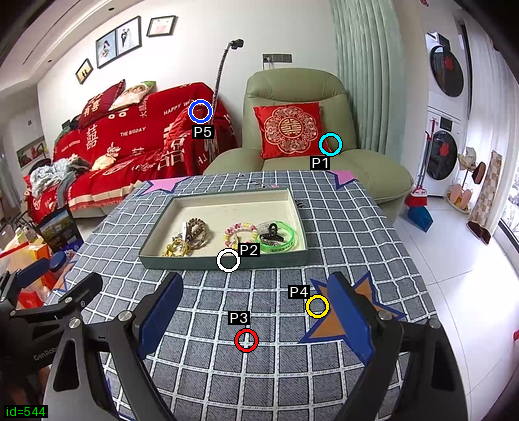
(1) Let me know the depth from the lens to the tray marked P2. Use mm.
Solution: 302
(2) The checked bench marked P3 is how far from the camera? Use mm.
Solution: 219
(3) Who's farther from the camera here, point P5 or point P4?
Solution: point P5
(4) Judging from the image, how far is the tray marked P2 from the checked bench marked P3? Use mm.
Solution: 126
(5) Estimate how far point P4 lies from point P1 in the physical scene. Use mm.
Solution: 1113
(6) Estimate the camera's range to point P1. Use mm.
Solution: 1107
